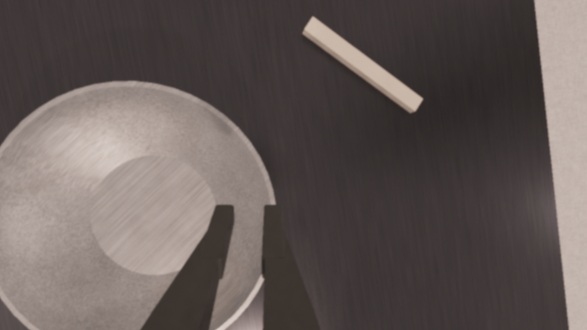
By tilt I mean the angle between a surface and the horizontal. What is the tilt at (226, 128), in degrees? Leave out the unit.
63
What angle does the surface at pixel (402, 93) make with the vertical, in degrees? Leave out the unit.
89
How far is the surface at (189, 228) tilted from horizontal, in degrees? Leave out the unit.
0
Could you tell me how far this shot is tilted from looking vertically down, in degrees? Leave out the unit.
9
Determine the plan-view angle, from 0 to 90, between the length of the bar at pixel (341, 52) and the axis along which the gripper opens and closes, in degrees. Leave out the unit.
33
